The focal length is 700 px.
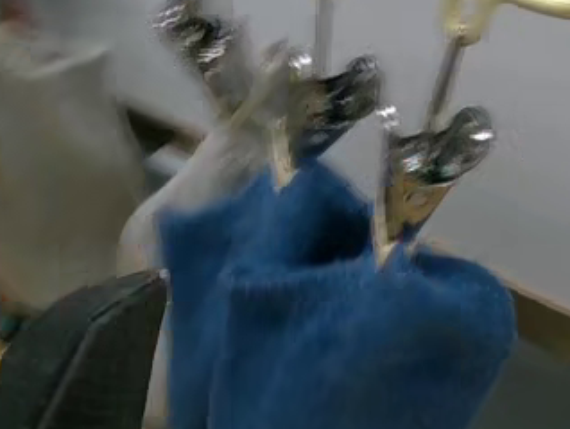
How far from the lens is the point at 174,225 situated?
0.954 feet

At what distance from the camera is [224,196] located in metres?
0.286

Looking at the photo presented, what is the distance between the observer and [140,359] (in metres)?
0.093

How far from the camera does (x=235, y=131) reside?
0.280 m

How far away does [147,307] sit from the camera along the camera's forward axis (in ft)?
0.316

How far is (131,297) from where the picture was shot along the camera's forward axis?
0.091 meters
